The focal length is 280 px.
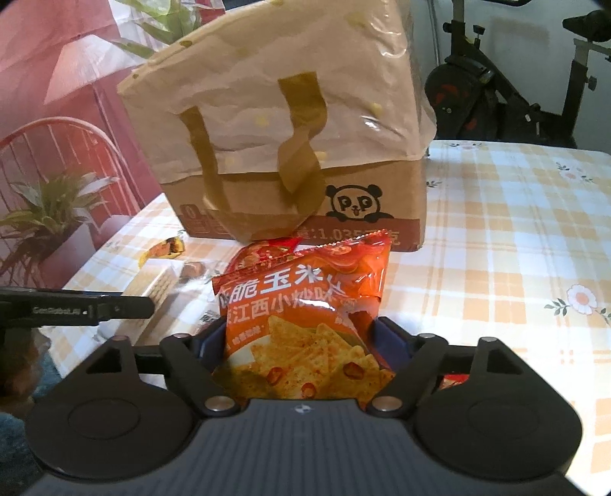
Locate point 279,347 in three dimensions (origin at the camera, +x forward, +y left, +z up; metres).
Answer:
(0.104, 0.009, -0.036)

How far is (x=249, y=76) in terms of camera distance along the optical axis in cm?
17.2

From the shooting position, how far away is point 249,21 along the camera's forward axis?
13.9 cm

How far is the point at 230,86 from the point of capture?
183 millimetres

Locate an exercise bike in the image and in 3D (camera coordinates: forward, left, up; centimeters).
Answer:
(508, 88), at (76.5, -81.5, 65.5)

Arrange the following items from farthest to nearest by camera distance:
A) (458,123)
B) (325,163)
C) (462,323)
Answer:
(458,123), (325,163), (462,323)

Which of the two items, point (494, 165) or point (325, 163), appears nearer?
point (325, 163)

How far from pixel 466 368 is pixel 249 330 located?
0.271 feet

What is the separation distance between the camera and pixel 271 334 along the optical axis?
0.350 ft

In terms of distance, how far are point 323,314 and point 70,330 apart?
1.217 ft

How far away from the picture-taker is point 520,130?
817 millimetres

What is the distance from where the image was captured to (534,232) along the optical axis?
198 mm

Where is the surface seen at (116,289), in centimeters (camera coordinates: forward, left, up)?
(31.6, 24.6, -4.8)

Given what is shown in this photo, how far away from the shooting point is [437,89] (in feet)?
3.625

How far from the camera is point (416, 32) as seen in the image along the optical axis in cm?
108.2

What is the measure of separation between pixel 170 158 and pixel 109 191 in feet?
1.136

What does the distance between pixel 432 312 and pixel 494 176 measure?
22.3 cm

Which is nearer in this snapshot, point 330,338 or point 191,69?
point 330,338
